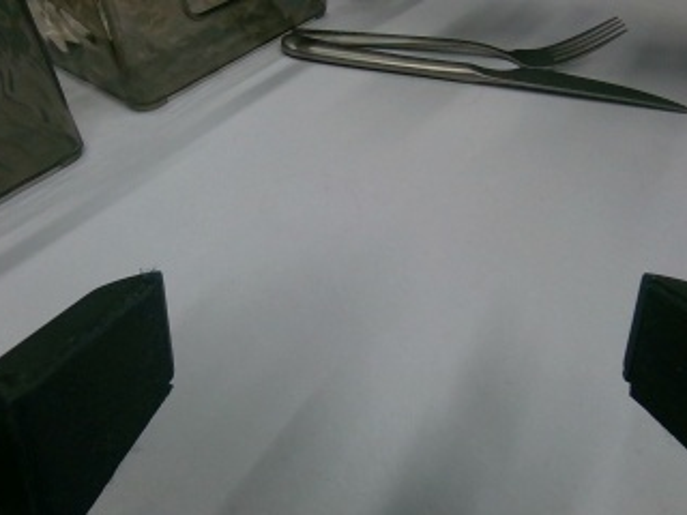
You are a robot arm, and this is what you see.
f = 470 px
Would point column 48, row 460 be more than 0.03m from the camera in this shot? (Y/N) Y
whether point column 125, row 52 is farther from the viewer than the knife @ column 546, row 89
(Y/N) N
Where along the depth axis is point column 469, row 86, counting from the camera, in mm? The camera sees point column 469, row 86 at a depth of 257mm.
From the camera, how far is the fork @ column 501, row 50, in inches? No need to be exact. The fork @ column 501, row 50 appears at a camera distance of 11in.
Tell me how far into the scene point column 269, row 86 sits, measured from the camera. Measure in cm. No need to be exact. In camera coordinates, point column 269, row 86 has a depth of 24cm.
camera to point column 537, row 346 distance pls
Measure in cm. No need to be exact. The distance between the lens and point column 537, row 346 is 16cm.
